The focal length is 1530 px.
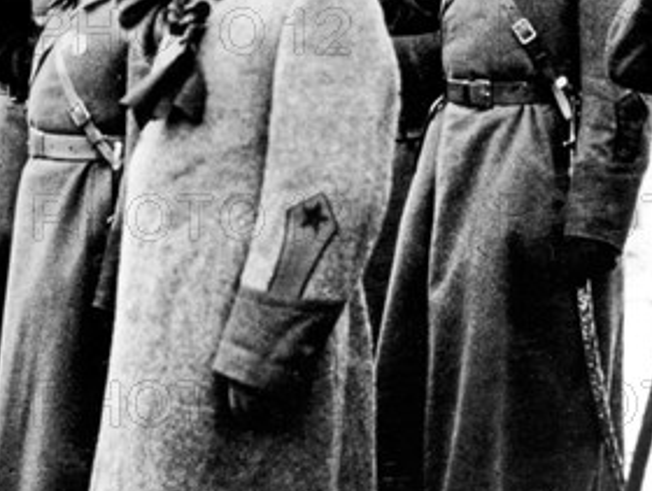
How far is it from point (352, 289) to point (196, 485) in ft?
1.69

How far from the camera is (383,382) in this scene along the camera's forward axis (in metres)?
4.63

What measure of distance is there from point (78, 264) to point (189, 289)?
120cm

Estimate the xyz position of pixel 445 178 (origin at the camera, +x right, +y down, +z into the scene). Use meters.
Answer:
(0.35, -0.20, 4.43)

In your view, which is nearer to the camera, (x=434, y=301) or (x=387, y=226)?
(x=434, y=301)

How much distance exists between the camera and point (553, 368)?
4.32 m

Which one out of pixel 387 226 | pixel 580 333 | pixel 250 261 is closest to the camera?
pixel 250 261

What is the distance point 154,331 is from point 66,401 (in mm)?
1142

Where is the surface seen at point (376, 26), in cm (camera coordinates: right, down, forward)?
(11, -46, 321)

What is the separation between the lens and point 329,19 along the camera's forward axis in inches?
125

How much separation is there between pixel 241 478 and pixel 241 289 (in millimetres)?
397

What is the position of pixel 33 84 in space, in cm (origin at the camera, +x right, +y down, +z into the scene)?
(-88, -48, 456)

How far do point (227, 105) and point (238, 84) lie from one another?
0.05 m

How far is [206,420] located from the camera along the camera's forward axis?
3.18m

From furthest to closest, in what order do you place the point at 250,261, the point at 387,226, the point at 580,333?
1. the point at 387,226
2. the point at 580,333
3. the point at 250,261

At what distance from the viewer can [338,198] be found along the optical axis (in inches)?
123

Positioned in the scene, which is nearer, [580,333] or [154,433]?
[154,433]

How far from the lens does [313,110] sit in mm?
3128

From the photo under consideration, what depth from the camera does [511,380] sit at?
4.32 m

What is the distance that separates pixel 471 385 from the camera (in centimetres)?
435

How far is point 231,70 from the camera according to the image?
3232mm

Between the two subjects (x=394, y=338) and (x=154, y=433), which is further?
(x=394, y=338)

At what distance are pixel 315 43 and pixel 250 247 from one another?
1.46 ft
